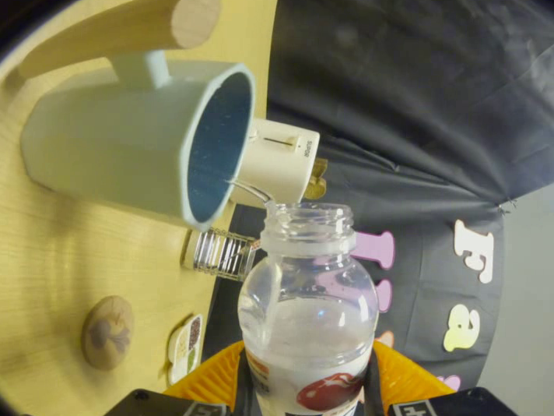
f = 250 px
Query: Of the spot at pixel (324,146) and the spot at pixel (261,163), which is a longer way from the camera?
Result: The spot at pixel (324,146)
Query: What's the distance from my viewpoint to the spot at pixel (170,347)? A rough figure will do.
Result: 303 mm
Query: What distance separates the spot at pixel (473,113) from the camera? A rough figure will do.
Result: 777 mm
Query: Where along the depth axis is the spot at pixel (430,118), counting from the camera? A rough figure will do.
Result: 914 mm
